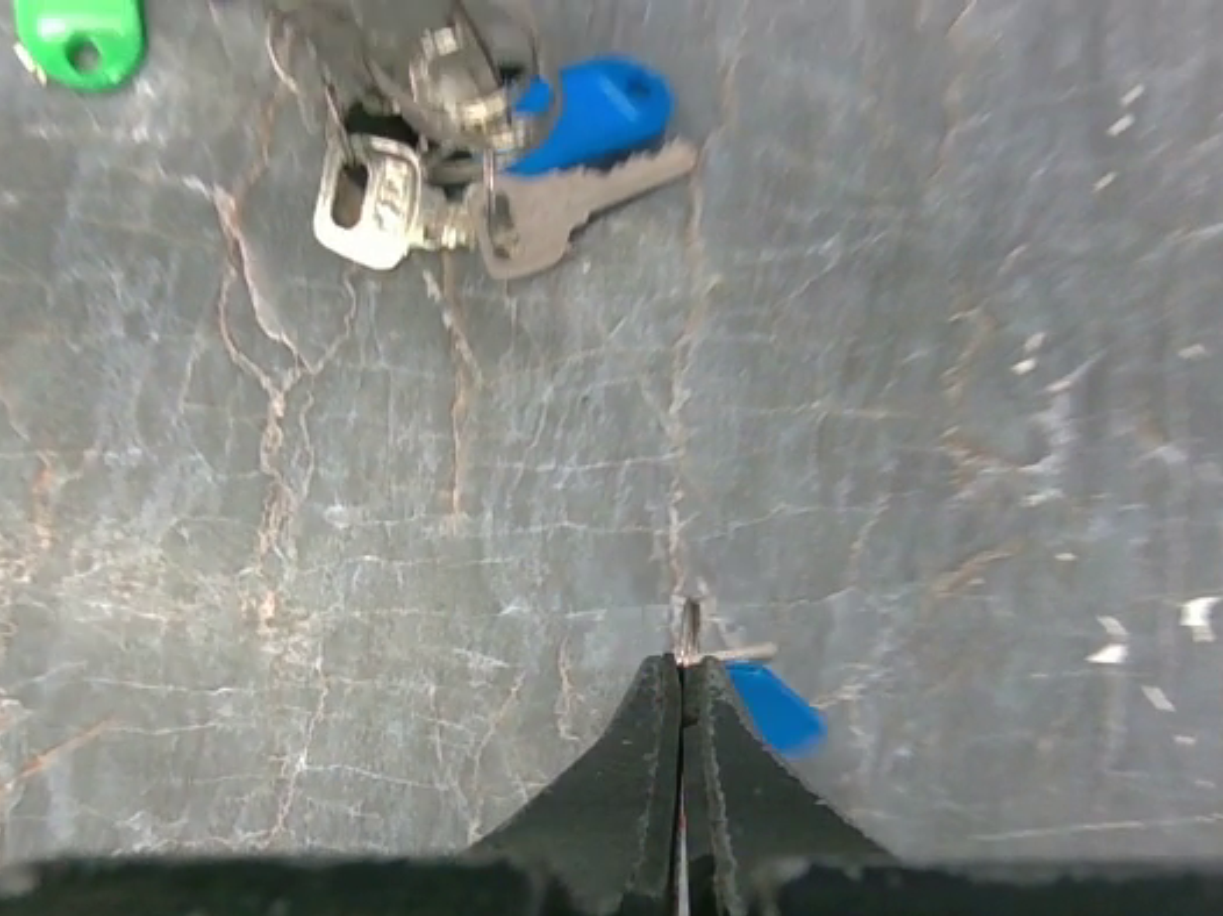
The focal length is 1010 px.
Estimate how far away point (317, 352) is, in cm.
21.2
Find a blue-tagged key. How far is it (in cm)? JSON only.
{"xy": [619, 103], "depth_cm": 20.6}
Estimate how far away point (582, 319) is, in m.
0.220
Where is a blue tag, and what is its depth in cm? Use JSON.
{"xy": [796, 714], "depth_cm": 23.1}
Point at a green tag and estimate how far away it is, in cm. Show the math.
Pixel: (70, 52)
Opposite edges: (19, 45), (142, 45)
Size in the image = 142 - 19 = 123 px
Actual size: about 2.3 cm
Depth = focal length * actual size / size in the image = 1010 * 2.3 / 123 = 18.9 cm
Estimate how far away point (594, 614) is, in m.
0.225
